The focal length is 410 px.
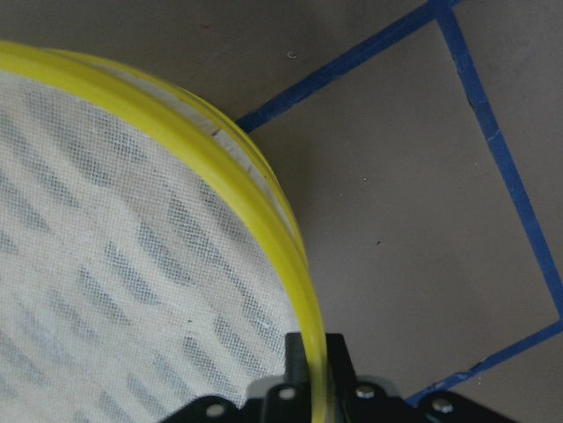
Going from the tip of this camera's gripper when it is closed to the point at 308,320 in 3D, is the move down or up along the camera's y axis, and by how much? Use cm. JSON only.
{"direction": "up", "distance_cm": 2.2}

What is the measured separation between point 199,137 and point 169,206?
1.88 inches

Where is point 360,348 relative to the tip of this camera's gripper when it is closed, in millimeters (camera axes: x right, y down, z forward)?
(43, 40, 131)

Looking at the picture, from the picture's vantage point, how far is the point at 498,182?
0.260m

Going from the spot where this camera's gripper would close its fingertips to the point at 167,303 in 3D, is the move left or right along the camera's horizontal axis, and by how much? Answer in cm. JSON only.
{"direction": "left", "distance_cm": 6.1}

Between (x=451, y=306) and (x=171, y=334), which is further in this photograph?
(x=451, y=306)

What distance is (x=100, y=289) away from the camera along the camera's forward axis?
0.568ft

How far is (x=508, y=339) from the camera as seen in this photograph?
296mm

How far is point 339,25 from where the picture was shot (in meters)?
0.227

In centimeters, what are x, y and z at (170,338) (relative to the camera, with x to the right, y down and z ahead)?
(-5.0, 5.6, 17.9)

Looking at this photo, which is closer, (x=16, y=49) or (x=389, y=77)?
(x=16, y=49)

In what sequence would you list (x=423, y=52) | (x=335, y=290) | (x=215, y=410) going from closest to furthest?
(x=215, y=410)
(x=423, y=52)
(x=335, y=290)

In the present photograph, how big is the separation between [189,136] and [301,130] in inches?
5.28

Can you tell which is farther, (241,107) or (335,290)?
(335,290)

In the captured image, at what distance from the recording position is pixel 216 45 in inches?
8.93

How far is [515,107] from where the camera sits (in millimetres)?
245

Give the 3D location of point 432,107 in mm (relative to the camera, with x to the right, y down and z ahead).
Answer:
(89, -62, 243)

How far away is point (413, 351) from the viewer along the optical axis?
0.967 feet

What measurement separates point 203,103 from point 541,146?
207mm

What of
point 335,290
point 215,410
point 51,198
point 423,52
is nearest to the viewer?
point 215,410

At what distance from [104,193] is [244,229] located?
56 mm

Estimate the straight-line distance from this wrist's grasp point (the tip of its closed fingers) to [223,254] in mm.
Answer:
54

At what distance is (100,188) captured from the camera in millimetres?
156

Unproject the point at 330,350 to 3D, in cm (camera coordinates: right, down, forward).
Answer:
(1.6, 4.8, 14.3)

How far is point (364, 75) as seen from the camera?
0.774ft

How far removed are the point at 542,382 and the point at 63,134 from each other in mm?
357
